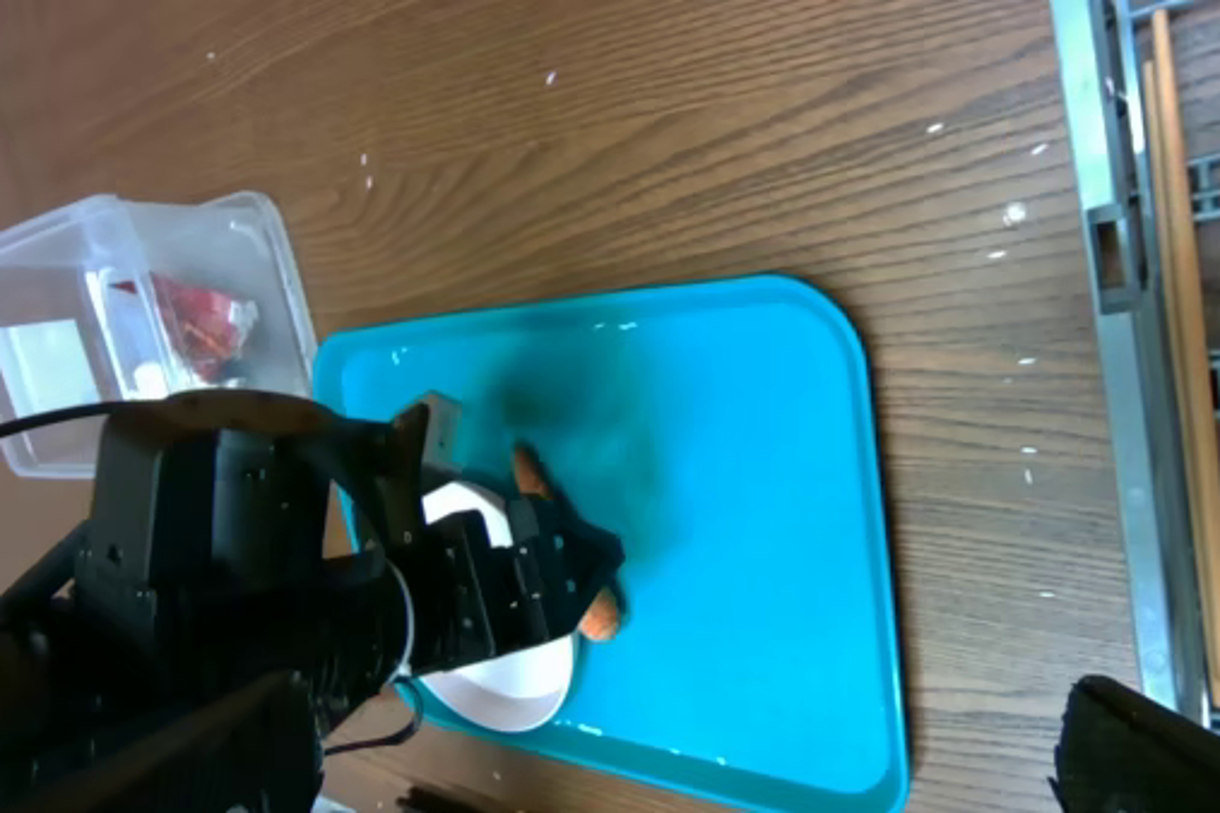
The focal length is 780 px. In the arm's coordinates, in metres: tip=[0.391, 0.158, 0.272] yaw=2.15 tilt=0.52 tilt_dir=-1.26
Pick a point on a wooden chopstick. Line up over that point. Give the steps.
Wooden chopstick: at (1161, 87)
Where the gripper would land: (1012, 343)
Error right in the image ≈ 0.040 m
Error up in the image ≈ 0.094 m
Image right, in the arm's axes = (cos(yaw), sin(yaw)) = (cos(2.15), sin(2.15)) = (-0.547, 0.837)
Image up, in the arm's axes = (-sin(yaw), cos(yaw)) = (-0.837, -0.547)
Move = error right × image right + error up × image up = 0.040 × (-0.547, 0.837) + 0.094 × (-0.837, -0.547) = (-0.101, -0.018) m
New position = tip + move = (0.391, 0.158) + (-0.101, -0.018) = (0.290, 0.140) m
Distance to move = √((-0.101)² + (-0.018)²) = 0.103 m
Lined up to begin with (within 0.02 m)? 0.103 ≥ 0.02, so no
